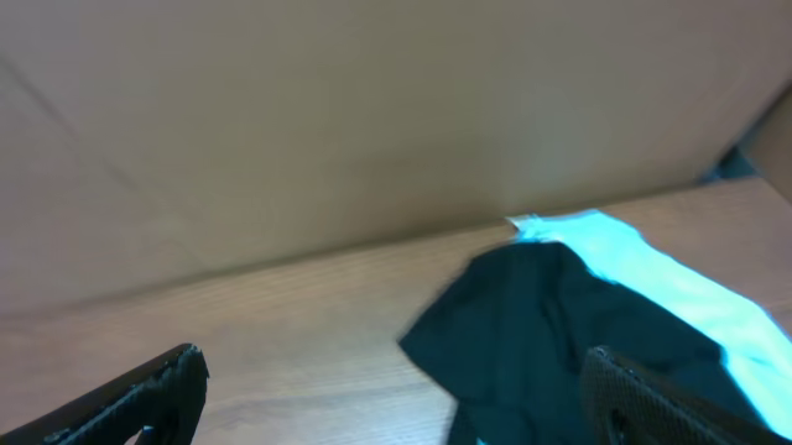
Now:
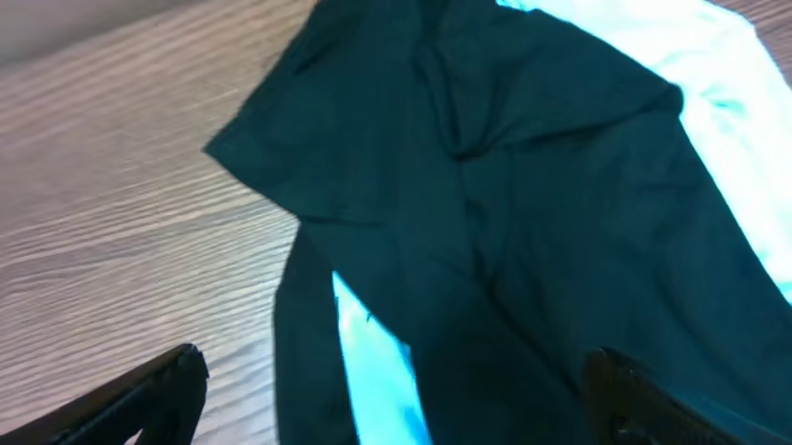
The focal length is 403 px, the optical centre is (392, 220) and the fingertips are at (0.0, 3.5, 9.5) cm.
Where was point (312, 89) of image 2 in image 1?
[472, 312]
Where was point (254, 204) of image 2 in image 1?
[423, 384]
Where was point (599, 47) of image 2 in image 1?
[662, 312]
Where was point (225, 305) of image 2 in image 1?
out of view
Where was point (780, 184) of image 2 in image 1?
out of view
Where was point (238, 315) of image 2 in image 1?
out of view
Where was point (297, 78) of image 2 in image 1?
[461, 305]
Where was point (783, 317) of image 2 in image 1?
out of view
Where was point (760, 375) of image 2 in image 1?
out of view
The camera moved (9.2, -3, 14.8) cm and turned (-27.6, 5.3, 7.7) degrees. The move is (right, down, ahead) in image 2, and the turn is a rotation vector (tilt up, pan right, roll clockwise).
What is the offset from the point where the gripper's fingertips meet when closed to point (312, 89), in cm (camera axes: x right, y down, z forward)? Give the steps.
In image 1: (472, 312)
Lens distortion: small
Without the rotation = (472, 312) rotated by (27.6, -5.3, -7.7) degrees = (432, 105)
Parallax in x = 432 - 312 = 120 px
Pixels from centre = 432 - 392 = 40 px
Depth = (focal length × move right - pixels from centre × move ahead) / parallax = (403 × 9.2 - 40 × 14.8) / 120 = (3707.6 - 592) / 120 = 3115.6 / 120 = 26.0 cm
Right of the camera = (x - centre x) × depth / focal length = (312 - 392) × 26.0 / 403 = -5.2 cm
Down from the camera = (y - centre y) × depth / focal length = (89 - 220) × 26.0 / 403 = -8.5 cm
Offset = (right, down, depth) - fingertips = (-5.2, -8.5, 26.0) - (0.0, 3.5, 9.5) = (-5.2, -12.0, 16.5) cm
Is that point where the fingertips would close? no
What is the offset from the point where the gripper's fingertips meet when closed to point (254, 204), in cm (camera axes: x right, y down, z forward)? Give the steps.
In image 1: (423, 384)
Lens distortion: small
Without the rotation = (423, 384) rotated by (27.6, -5.3, -7.7) degrees = (392, 179)
Parallax in x = 392 - 254 = 138 px
Pixels from centre = 392 - 392 = 0 px
Depth = (focal length × move right - pixels from centre × move ahead) / parallax = (403 × 9.2 - 0 × 14.8) / 138 = (3707.6 - 0) / 138 = 3707.6 / 138 = 26.9 cm
Right of the camera = (x - centre x) × depth / focal length = (254 - 392) × 26.9 / 403 = -9.2 cm
Down from the camera = (y - centre y) × depth / focal length = (204 - 220) × 26.9 / 403 = -1.1 cm
Offset = (right, down, depth) - fingertips = (-9.2, -1.1, 26.9) - (0.0, 3.5, 9.5) = (-9.2, -4.6, 17.4) cm
Is that point where the fingertips would close? no
